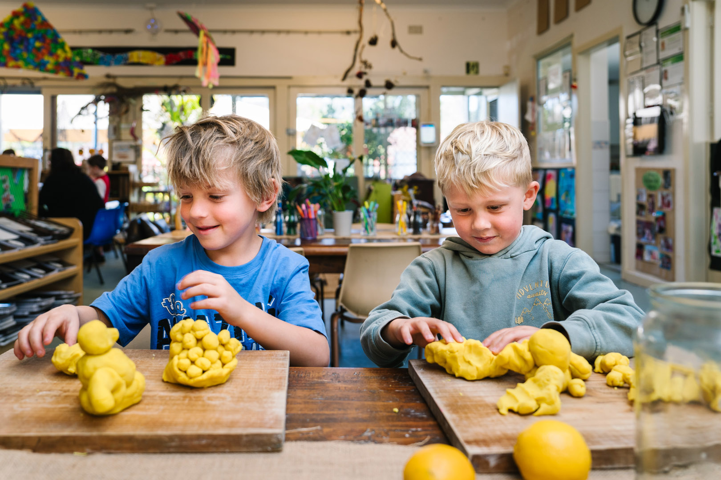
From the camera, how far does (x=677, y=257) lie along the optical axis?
4.21 m

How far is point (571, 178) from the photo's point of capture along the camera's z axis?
5.85 m

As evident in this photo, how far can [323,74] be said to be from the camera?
7625 millimetres

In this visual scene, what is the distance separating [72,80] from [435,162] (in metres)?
7.98

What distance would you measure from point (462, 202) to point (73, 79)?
8056 millimetres

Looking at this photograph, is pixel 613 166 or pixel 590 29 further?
pixel 613 166

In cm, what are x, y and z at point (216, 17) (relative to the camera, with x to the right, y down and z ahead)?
(-199, -308, 752)

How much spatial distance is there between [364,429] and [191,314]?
24.3 inches

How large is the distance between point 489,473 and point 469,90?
25.6 feet

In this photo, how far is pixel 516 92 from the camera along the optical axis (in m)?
6.75

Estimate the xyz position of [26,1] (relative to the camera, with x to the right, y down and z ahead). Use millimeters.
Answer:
(-4539, -3251, 7391)

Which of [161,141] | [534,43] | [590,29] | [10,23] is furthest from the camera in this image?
[534,43]

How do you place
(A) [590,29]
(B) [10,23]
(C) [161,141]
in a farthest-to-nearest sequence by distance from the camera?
1. (A) [590,29]
2. (B) [10,23]
3. (C) [161,141]

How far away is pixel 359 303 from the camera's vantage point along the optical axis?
94.9 inches

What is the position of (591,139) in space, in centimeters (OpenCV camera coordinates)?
(241, -105, 567)

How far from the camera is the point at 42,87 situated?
25.1 ft

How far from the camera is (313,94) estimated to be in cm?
772

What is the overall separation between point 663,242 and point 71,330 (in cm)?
457

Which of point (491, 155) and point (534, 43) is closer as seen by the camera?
point (491, 155)

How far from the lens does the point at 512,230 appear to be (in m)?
1.03

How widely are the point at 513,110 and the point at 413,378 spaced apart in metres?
6.72

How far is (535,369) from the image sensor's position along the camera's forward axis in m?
0.68
